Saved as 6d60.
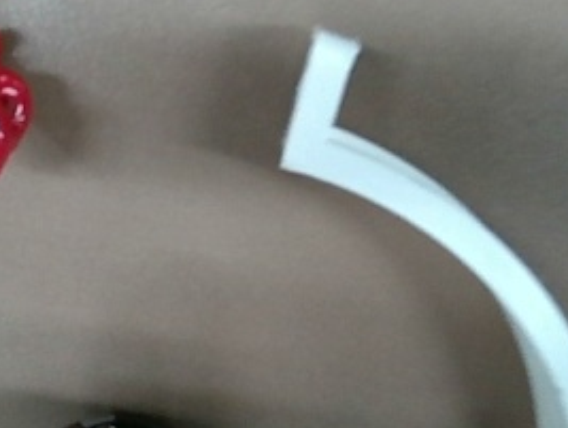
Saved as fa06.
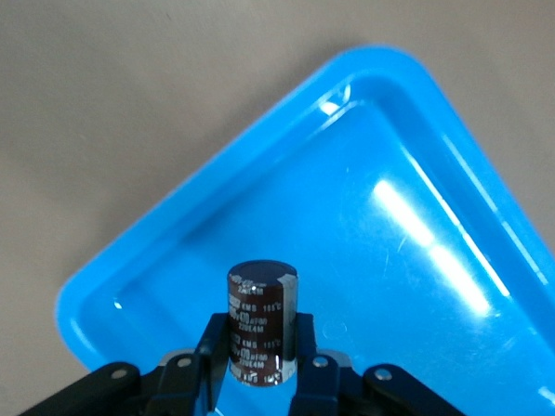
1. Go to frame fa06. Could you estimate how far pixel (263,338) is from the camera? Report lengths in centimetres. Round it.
14 centimeters.
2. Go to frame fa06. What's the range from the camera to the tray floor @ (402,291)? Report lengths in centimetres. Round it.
23 centimeters.
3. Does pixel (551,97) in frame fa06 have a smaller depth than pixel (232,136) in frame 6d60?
No.
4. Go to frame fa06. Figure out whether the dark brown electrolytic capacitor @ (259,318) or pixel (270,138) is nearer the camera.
The dark brown electrolytic capacitor @ (259,318).
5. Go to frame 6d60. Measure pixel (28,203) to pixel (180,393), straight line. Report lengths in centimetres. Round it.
5 centimeters.
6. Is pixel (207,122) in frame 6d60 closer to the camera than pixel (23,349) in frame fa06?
Yes.
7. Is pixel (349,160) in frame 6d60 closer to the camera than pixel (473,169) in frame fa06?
Yes.
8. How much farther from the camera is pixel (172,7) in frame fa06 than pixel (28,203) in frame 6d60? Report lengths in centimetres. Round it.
3 centimeters.
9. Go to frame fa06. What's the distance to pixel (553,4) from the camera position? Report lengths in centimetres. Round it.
20 centimeters.
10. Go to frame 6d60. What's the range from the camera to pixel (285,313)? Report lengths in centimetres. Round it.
18 centimeters.
